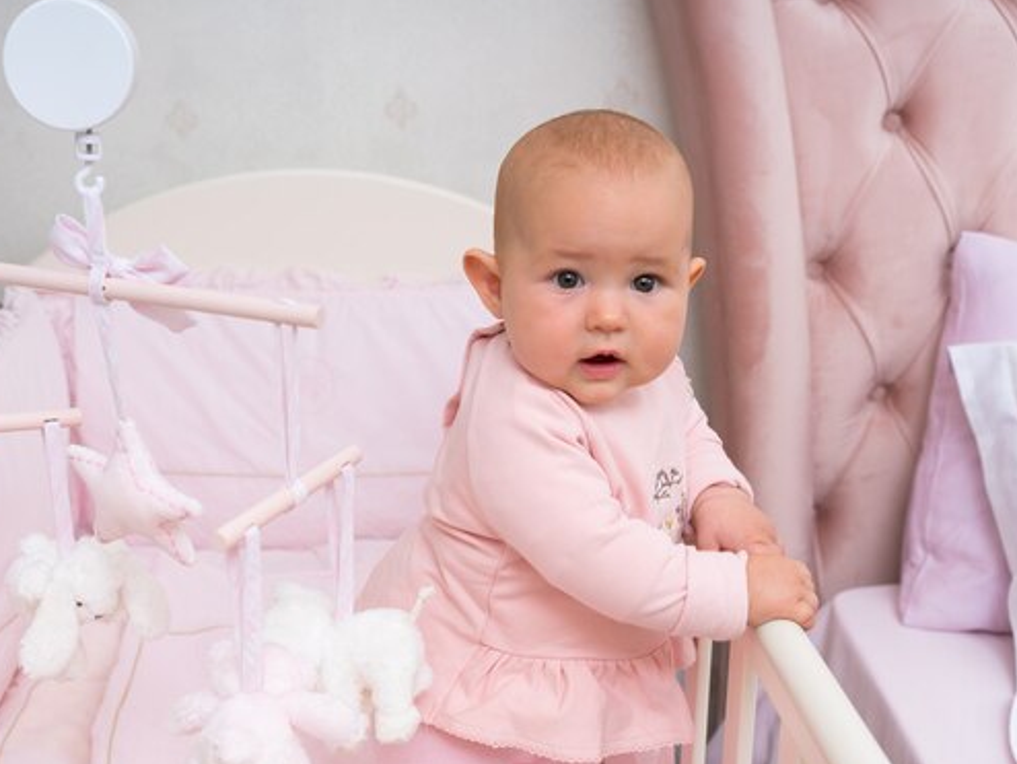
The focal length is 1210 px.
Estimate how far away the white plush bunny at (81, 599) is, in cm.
84.3
